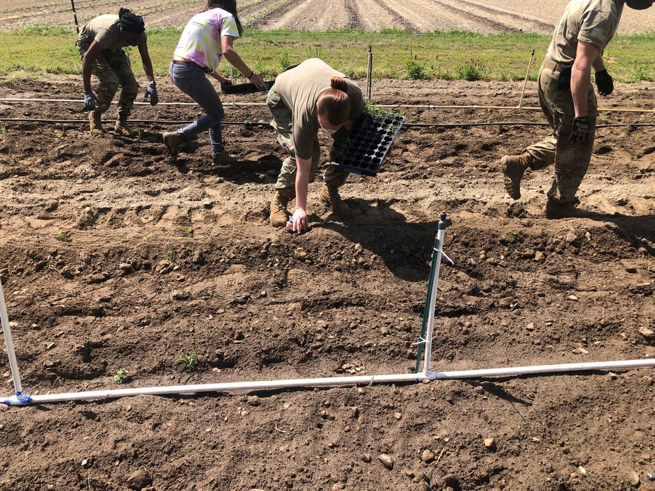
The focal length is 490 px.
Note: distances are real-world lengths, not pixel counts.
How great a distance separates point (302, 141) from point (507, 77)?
8.02 meters

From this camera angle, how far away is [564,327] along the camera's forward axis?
3.44 meters

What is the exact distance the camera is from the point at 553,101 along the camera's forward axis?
4.08m

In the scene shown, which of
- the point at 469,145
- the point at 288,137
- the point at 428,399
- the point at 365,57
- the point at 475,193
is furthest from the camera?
the point at 365,57

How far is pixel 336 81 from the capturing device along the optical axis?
3.36m

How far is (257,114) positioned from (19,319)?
4881mm

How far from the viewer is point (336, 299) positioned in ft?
12.1

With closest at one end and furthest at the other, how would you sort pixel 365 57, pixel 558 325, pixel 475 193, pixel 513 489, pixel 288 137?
pixel 513 489, pixel 558 325, pixel 288 137, pixel 475 193, pixel 365 57

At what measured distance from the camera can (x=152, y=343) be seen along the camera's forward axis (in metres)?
3.32

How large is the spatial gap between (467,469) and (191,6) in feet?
118

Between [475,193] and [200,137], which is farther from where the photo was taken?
[200,137]

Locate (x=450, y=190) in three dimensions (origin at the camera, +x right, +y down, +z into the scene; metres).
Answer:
(1.34, -0.59, 5.34)

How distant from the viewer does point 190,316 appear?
355 centimetres

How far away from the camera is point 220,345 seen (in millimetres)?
3320

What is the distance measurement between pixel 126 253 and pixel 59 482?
6.42ft

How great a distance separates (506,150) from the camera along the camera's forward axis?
6.21 metres

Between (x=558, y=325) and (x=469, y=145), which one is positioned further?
(x=469, y=145)

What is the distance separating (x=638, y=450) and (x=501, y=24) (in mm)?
24566

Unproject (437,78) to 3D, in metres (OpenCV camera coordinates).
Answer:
(2.31, -3.49, 10.30)

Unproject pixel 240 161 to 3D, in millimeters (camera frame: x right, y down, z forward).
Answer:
(-1063, -1031, 6023)

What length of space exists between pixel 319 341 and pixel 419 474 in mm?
1108

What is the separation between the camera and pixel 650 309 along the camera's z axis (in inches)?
141

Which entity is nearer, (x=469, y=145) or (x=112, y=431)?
(x=112, y=431)
